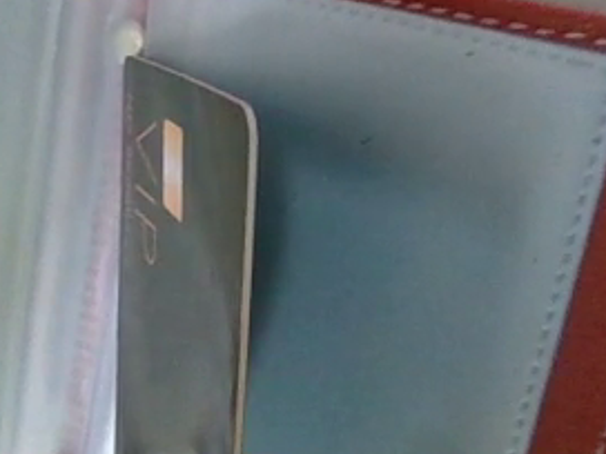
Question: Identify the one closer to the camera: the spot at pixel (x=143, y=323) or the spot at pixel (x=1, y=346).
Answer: spot at pixel (x=143, y=323)

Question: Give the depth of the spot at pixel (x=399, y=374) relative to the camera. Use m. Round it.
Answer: 0.11

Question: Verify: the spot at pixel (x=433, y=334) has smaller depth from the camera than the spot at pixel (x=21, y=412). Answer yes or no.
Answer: yes

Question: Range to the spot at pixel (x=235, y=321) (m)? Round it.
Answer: 0.09

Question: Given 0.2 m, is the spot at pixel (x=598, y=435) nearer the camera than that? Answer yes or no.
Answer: yes

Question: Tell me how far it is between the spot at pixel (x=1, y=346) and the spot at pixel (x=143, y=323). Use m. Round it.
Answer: 0.05

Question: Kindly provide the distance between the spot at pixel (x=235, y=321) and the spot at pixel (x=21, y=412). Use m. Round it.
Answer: 0.08

